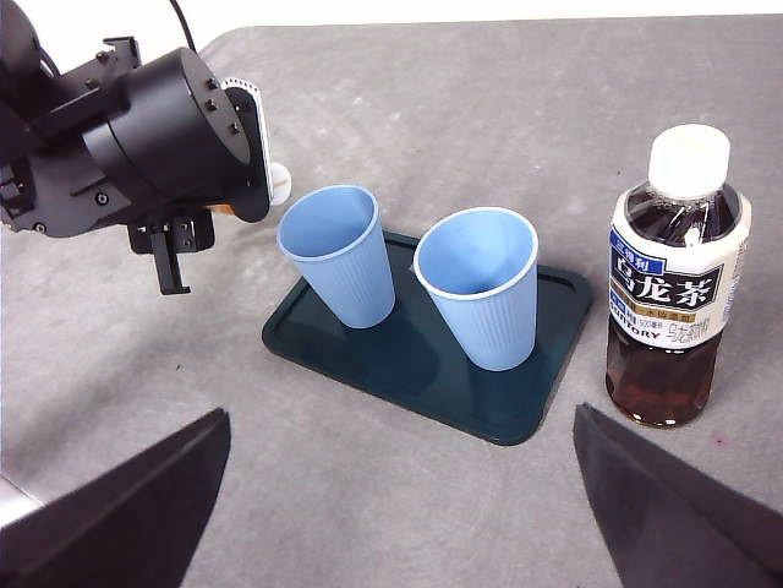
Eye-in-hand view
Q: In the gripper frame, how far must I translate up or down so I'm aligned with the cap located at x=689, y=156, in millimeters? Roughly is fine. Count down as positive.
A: -41
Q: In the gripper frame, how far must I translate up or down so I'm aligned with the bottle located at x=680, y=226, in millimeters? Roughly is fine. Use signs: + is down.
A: -9
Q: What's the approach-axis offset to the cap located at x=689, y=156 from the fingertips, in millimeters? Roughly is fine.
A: 137
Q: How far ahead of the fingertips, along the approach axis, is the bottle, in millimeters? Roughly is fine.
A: 140
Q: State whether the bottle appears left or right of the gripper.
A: right
